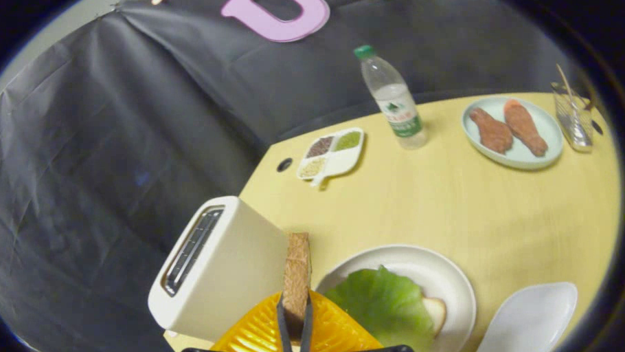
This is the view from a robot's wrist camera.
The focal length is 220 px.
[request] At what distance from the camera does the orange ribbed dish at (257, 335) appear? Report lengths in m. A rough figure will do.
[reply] 0.07 meters
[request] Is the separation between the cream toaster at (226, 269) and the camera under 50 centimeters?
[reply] yes
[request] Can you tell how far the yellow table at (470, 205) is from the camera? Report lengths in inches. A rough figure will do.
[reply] 10 inches
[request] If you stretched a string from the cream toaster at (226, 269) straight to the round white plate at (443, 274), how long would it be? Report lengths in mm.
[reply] 250 millimeters
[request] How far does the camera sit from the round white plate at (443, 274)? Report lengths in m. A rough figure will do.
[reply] 0.20 meters
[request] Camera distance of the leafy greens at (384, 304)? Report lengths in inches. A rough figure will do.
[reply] 8 inches
